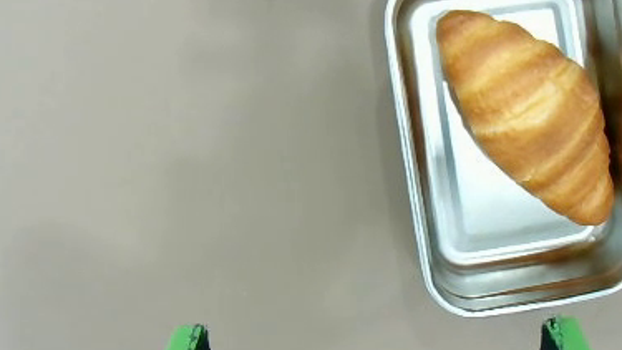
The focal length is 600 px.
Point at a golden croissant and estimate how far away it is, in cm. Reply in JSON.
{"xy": [528, 103], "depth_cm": 29.3}
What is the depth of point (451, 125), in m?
0.345
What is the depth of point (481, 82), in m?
0.299
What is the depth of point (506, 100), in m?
0.295
